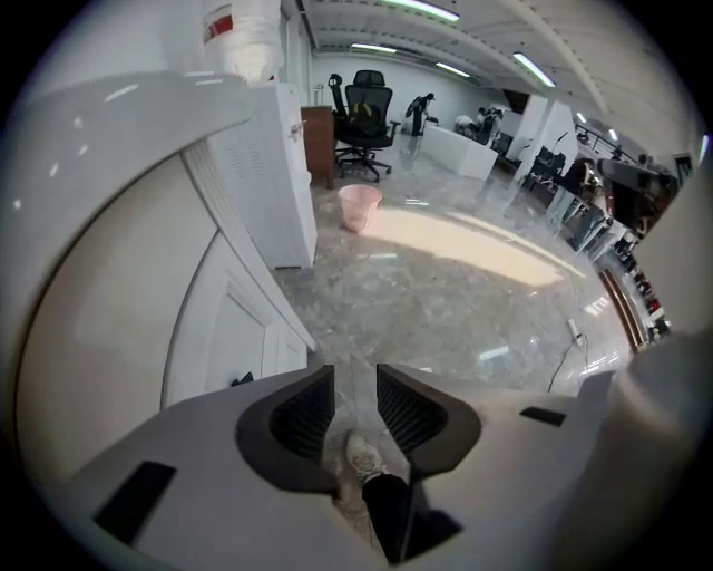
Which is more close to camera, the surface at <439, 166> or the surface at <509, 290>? The surface at <509, 290>
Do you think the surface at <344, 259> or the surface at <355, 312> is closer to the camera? The surface at <355, 312>
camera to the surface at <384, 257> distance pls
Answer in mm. 1038 mm
